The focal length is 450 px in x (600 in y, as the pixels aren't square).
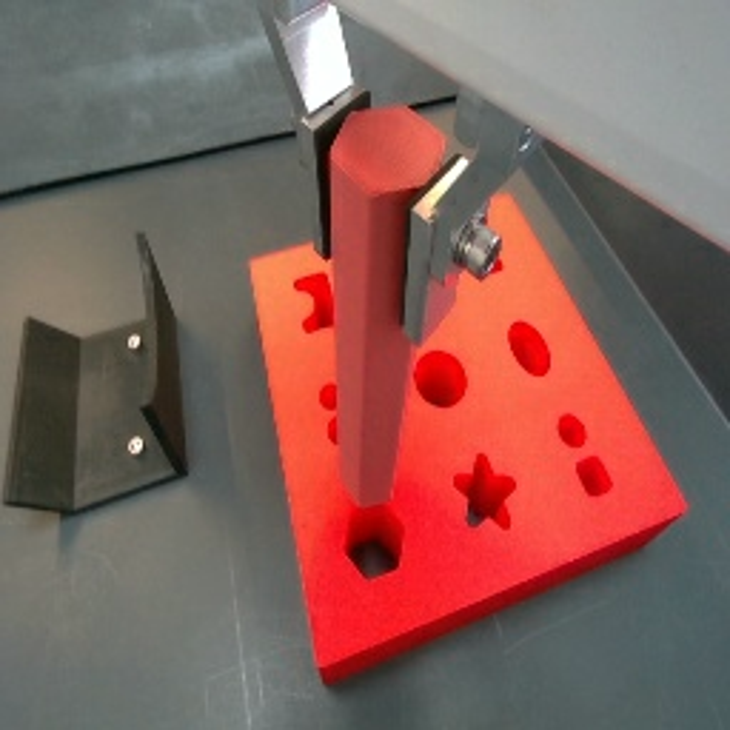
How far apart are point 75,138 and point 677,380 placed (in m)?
0.60

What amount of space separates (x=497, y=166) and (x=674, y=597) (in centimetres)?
29.9

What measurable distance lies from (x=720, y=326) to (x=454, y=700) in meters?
0.29

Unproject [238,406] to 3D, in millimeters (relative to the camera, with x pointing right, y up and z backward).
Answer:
(-94, -25, -351)

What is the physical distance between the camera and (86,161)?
0.46 meters

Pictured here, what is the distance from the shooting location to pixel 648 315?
1.297 feet

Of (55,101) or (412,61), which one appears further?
(412,61)

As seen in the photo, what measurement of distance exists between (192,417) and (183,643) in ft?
0.41

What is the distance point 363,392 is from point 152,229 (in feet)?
1.17

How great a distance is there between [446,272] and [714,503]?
0.32 m

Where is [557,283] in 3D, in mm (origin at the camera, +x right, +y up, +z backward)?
(155, 47, -342)

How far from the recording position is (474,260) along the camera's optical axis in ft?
0.37

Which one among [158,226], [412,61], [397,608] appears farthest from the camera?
[412,61]

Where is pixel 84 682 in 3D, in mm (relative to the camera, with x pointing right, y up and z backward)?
(-164, -144, -265)

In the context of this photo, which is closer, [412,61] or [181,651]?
[181,651]

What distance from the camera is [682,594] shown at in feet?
0.95

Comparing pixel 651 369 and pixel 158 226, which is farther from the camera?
pixel 158 226

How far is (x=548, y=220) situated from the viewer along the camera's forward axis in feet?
1.47

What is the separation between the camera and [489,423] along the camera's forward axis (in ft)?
0.95

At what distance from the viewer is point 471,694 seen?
0.27 m

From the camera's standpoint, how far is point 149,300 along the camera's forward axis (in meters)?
0.32

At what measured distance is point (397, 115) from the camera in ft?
0.42

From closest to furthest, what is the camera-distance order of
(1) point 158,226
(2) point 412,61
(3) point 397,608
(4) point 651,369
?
(3) point 397,608
(4) point 651,369
(1) point 158,226
(2) point 412,61
